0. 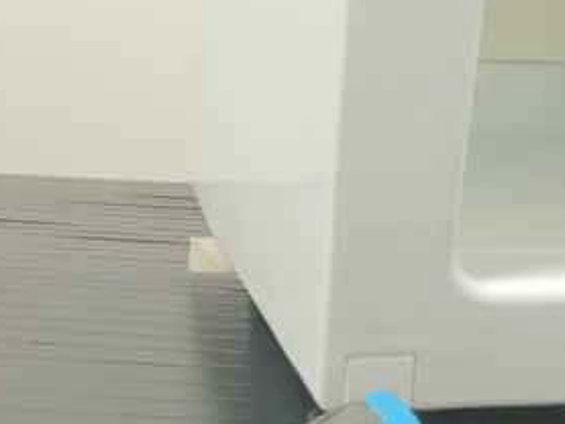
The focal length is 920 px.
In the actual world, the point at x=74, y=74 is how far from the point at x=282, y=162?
about 77.7 centimetres
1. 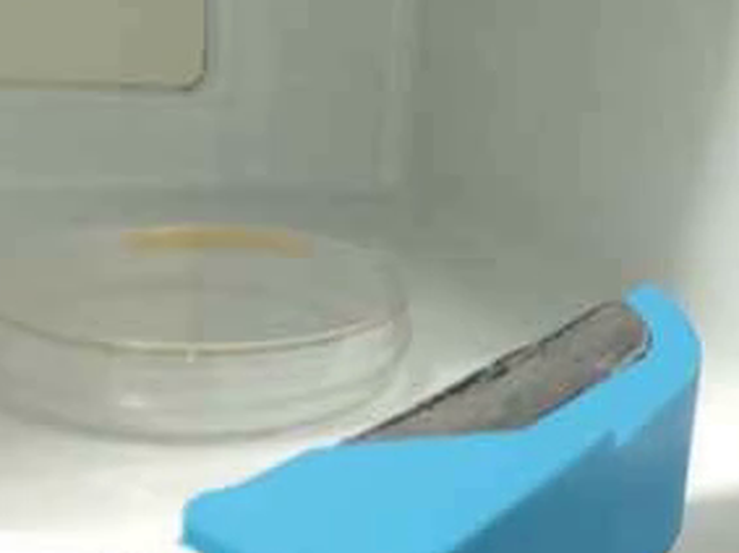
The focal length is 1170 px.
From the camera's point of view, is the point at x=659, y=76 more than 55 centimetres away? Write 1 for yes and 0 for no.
0
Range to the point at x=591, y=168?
about 33.3 centimetres
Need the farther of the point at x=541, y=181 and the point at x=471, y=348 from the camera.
the point at x=541, y=181
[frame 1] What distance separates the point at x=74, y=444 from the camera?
about 24.0 centimetres
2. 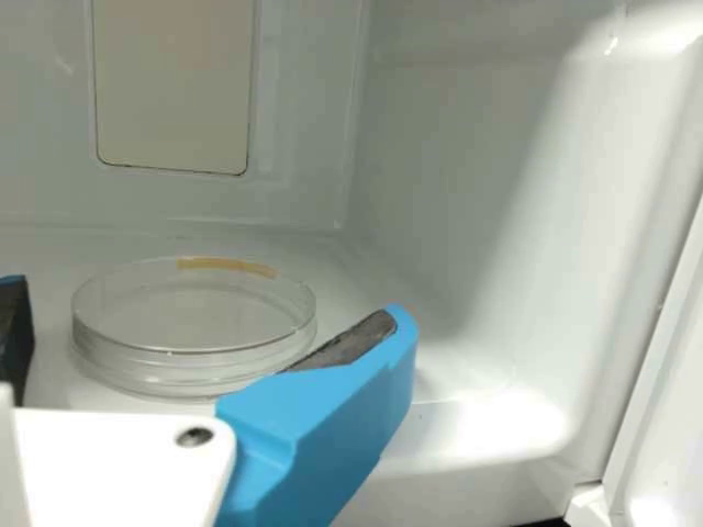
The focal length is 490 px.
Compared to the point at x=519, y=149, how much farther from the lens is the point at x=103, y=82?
about 12.9 centimetres
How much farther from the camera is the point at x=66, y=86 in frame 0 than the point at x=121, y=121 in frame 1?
57.8 centimetres
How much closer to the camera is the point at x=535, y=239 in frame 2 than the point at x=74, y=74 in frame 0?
82.9 centimetres
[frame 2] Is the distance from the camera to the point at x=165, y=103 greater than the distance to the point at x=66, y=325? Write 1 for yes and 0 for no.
1
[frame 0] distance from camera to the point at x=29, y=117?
about 102.0 centimetres
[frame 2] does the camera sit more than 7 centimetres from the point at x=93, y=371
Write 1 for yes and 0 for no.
1
